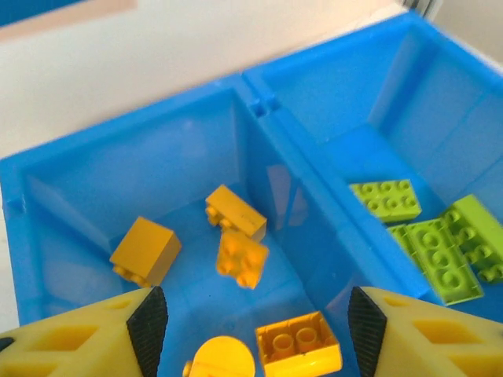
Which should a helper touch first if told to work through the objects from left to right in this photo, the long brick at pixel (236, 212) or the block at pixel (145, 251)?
the block
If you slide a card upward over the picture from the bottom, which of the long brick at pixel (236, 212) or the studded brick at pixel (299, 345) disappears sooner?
the studded brick
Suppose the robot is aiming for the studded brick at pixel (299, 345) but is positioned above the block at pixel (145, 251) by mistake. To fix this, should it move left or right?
right
